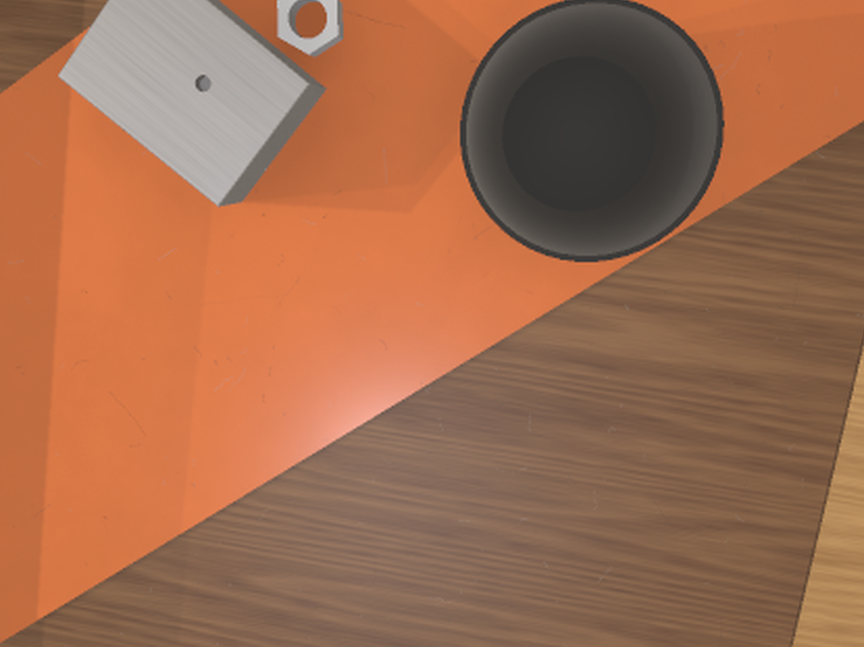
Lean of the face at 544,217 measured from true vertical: 15 degrees
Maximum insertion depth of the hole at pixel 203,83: 0.7 centimetres
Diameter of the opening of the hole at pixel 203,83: 0.7 centimetres
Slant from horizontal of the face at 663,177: 76 degrees
